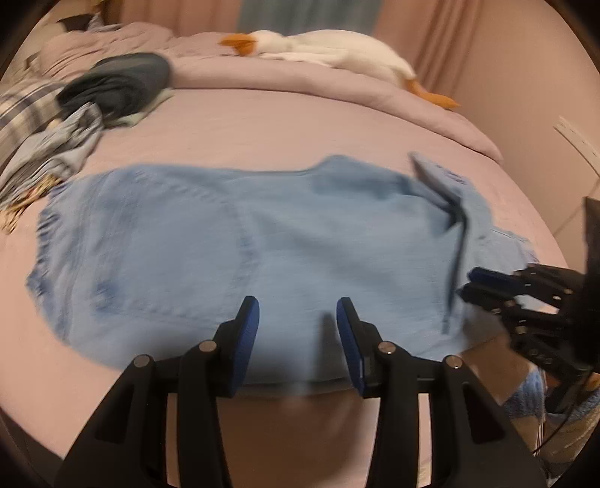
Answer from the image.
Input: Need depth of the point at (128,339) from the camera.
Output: around 3.8 inches
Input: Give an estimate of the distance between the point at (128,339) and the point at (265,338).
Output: around 3.2 inches
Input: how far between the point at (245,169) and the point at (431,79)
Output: around 63.2 inches
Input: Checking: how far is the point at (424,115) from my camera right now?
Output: around 20.7 inches
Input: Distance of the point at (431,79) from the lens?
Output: around 40.8 inches
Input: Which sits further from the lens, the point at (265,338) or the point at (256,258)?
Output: the point at (256,258)
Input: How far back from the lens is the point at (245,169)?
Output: around 8.8 inches
